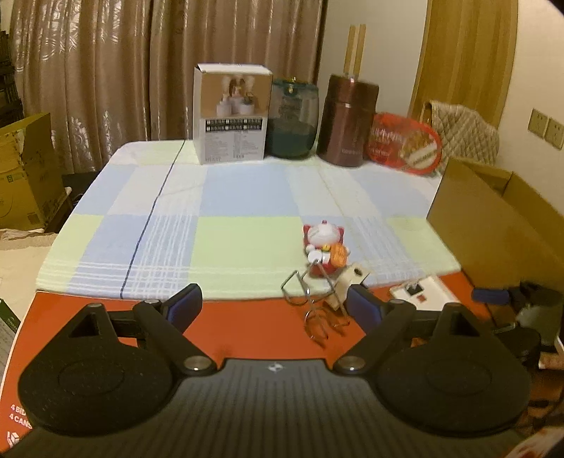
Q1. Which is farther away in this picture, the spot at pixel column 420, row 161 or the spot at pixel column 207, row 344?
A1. The spot at pixel column 420, row 161.

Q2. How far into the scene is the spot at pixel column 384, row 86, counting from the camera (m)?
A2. 0.72 m.

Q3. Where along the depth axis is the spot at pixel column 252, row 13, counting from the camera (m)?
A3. 1.00 m.

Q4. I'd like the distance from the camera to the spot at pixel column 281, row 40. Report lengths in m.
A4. 1.11 m.

